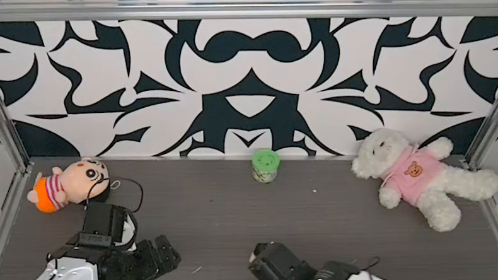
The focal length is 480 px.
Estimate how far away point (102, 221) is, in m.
0.73
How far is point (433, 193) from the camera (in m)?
1.07
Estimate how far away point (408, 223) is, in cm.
109.4
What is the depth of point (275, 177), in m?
1.18
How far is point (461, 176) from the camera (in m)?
1.06
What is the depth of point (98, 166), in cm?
109.7
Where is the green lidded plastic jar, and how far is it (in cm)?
(265, 161), 115.5 cm
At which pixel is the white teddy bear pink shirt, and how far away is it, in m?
(416, 176), 1.085 m
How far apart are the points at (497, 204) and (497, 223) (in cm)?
6.1
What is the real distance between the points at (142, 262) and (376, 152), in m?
0.62
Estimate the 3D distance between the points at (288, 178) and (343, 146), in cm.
17.0
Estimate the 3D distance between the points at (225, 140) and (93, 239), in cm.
57.2
